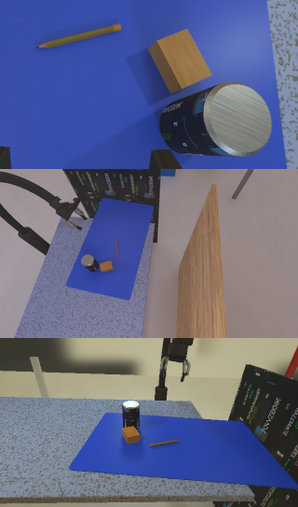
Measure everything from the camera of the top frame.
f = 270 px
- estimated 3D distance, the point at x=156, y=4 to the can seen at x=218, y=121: 0.22 m
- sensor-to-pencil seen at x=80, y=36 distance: 0.35 m
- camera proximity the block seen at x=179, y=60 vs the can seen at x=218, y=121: the can
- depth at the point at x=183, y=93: 0.40 m
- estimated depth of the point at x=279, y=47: 0.48 m
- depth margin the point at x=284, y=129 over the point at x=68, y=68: 0.11 m
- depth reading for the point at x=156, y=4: 0.42 m
